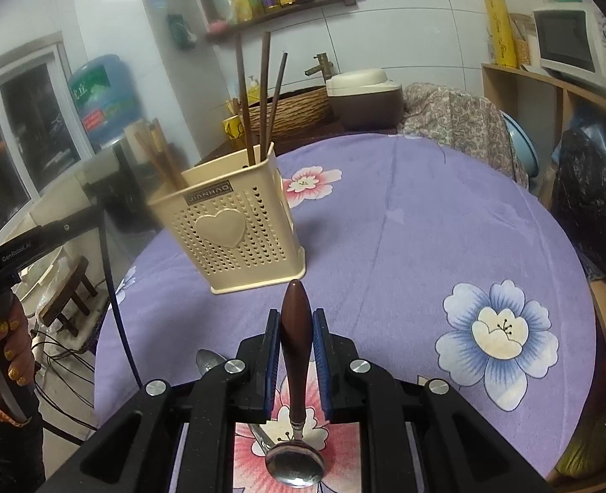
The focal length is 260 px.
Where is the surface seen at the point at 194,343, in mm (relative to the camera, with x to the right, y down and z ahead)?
(-130, 116, 277)

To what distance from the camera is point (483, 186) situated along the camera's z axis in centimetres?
35.4

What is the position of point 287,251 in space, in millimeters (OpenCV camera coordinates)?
(-17, 6, 292)

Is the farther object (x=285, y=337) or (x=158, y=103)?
(x=158, y=103)

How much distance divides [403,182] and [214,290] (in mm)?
352

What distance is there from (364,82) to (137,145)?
82.5 cm

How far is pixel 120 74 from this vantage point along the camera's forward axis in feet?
2.316

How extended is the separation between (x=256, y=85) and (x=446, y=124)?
2.956 ft

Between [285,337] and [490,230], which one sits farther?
[490,230]

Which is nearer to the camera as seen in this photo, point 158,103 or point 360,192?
point 360,192

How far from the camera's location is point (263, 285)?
32.2cm

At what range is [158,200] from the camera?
0.238 meters

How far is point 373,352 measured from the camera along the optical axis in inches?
8.65

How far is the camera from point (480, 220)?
30.2cm

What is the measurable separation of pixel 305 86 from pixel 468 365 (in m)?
1.259

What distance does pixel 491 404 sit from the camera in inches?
5.59

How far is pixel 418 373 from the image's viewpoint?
0.190m
